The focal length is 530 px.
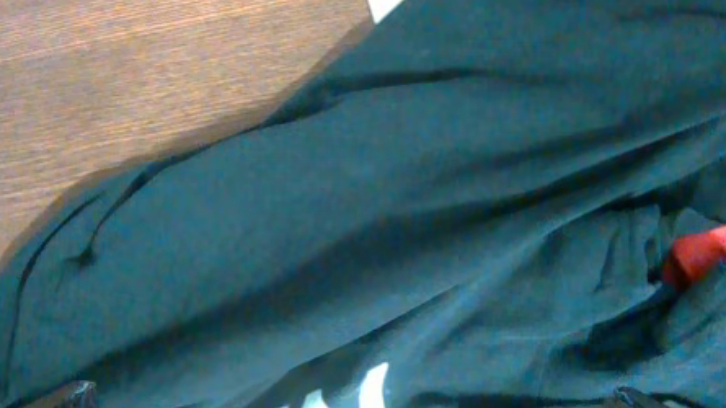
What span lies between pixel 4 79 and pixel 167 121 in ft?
0.395

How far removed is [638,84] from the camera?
1.180ft

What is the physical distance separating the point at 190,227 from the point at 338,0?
0.615 ft

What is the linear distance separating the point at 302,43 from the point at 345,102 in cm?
5.3

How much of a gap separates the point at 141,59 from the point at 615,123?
32.7cm

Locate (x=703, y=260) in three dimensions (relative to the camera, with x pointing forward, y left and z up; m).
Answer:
(0.339, -0.217, -0.036)

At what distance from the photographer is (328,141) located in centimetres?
36.0

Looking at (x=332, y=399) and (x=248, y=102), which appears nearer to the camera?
(x=332, y=399)

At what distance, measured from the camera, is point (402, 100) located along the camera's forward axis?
360 mm

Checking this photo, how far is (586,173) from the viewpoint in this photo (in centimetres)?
35.4

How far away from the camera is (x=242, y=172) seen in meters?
0.358

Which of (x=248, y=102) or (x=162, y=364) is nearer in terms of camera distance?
(x=162, y=364)

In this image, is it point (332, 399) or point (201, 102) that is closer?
point (332, 399)

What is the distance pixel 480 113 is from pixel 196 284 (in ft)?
0.730

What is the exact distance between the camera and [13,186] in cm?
35.6

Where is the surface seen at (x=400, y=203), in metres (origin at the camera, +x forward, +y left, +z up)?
(0.357, -0.025, 0.000)

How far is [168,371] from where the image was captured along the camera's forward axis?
0.335m

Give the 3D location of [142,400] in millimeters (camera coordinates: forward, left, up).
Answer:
(333, 142, -127)

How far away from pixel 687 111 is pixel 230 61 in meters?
0.306

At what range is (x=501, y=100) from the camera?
359 millimetres

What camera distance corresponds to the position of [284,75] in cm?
36.7
